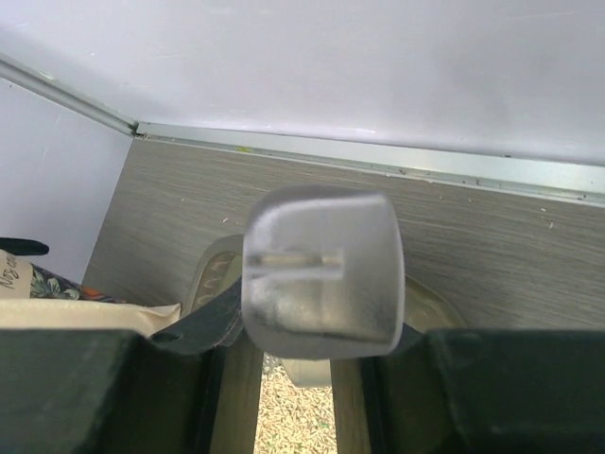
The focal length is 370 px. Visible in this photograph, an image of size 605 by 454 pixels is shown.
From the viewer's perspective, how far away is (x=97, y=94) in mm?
605

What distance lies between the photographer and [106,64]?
45.3 centimetres

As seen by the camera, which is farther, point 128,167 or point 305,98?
point 128,167

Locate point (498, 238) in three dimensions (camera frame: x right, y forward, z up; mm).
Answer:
(159, 300, -10)

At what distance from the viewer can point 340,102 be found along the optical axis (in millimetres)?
346

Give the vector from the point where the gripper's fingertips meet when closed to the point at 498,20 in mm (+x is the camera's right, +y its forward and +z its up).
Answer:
(102, 37, 123)

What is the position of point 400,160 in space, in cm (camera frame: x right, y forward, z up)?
(9.7, 37.2, 6.7)

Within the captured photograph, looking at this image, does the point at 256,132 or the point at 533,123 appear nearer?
the point at 533,123

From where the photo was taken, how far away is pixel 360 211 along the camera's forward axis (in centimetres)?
6.0

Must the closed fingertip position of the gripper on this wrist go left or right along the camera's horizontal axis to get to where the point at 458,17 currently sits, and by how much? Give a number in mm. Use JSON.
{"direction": "right", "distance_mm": 84}

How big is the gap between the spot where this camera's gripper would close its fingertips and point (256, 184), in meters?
0.335

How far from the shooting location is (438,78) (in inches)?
10.05

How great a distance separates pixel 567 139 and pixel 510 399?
315 millimetres

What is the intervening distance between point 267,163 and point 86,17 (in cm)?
23.3

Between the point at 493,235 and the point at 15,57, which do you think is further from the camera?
the point at 15,57

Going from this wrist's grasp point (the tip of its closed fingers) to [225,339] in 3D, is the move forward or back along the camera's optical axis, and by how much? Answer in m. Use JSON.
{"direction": "back", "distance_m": 0.074}

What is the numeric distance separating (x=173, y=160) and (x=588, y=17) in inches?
21.37

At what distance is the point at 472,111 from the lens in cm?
28.3

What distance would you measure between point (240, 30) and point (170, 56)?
12.4 centimetres

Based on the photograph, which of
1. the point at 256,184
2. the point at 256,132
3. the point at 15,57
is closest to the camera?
the point at 256,184

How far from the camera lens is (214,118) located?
1.756ft

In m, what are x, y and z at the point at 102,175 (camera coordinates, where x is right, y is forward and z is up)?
(-0.391, 0.714, 0.099)

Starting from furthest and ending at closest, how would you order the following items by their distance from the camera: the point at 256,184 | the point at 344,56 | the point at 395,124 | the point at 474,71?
the point at 256,184 > the point at 395,124 > the point at 344,56 > the point at 474,71

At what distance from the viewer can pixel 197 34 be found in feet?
1.007

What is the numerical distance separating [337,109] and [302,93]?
3.8cm

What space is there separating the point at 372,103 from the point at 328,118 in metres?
0.079

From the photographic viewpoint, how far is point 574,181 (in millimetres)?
283
